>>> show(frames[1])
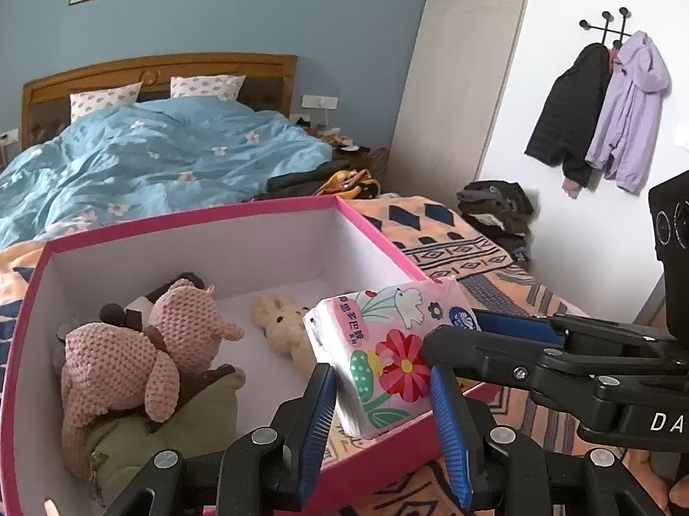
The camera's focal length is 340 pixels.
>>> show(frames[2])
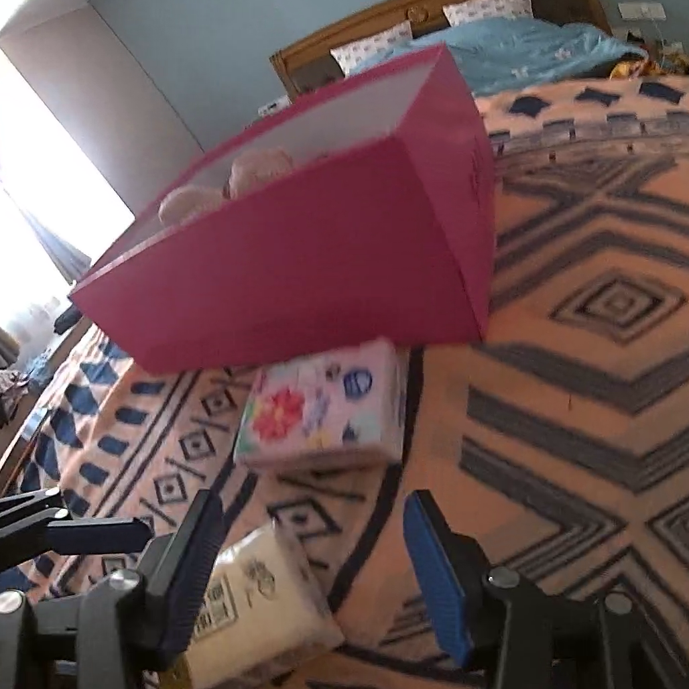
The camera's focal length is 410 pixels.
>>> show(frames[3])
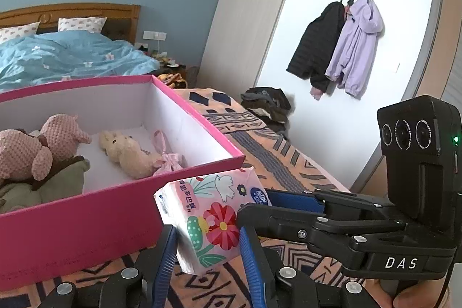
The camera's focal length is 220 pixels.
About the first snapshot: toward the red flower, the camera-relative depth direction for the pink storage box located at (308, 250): closer
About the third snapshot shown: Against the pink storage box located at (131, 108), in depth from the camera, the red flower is closer.
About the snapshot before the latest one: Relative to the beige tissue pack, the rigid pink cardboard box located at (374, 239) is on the right in the image.
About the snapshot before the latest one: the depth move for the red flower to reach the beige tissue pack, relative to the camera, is closer
